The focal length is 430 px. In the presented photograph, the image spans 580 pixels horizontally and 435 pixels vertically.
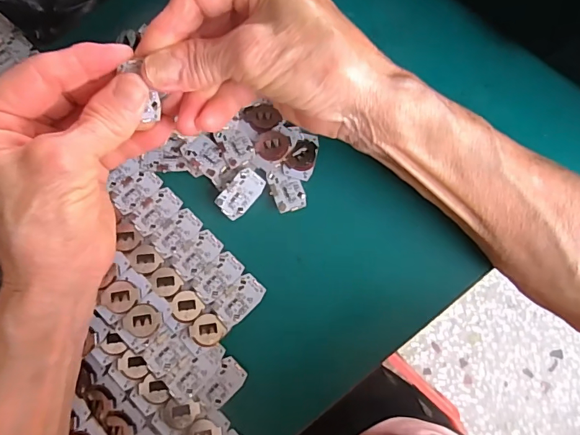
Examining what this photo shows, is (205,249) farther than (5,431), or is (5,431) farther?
(205,249)

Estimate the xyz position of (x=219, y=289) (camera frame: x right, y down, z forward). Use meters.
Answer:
(-0.041, 0.042, 0.248)

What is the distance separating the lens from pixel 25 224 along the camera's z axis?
0.173 meters

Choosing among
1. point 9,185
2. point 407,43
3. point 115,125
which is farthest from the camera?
point 407,43

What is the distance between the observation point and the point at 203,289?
0.247m

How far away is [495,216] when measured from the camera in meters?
0.216

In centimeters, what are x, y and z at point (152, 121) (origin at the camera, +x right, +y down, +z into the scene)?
(-7.1, -4.9, 21.4)

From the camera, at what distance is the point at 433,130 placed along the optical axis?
19.8cm

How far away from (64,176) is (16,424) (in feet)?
0.378

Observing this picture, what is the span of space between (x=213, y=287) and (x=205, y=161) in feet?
0.244

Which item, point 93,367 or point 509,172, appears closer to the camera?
point 509,172

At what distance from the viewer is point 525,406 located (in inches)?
38.19

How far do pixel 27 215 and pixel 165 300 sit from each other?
0.091 meters

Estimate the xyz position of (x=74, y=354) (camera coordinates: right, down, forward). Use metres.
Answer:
(-0.107, 0.068, 0.210)

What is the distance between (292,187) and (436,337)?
2.781 ft

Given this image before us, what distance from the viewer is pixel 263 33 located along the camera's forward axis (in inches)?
7.17

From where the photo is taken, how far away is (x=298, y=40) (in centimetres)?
18.0

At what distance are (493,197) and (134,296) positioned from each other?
0.641 ft

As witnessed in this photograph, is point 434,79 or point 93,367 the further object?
point 434,79

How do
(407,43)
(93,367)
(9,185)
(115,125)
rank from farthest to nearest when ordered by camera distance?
(407,43), (93,367), (115,125), (9,185)

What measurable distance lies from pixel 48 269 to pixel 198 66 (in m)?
0.113

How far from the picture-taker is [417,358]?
3.187 feet

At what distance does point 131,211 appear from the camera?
253 millimetres
